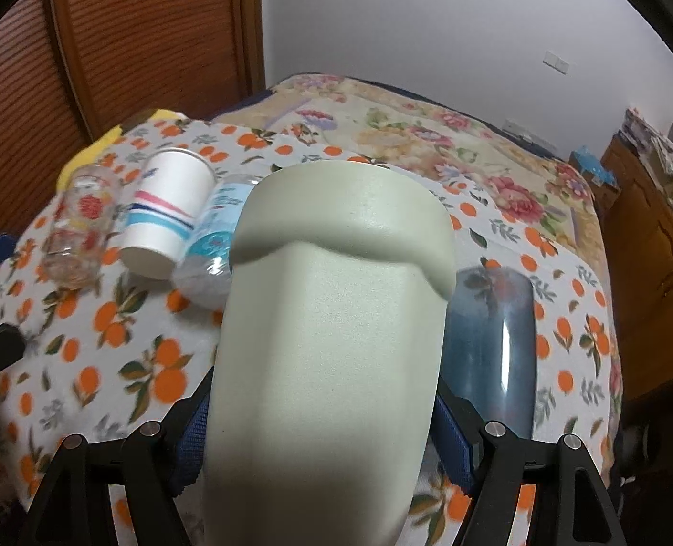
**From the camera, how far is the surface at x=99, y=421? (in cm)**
It's roughly 13.3 cm from the lens.

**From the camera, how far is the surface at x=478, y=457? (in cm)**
It's roughly 6.2 cm from the lens.

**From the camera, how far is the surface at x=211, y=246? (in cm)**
It's roughly 15.5 cm from the lens.

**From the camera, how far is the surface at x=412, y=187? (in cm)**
It's roughly 8.7 cm from the lens.

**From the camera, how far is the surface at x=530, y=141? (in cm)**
It's roughly 155.1 cm from the lens.

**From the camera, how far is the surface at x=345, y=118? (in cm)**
It's roughly 89.3 cm from the lens.

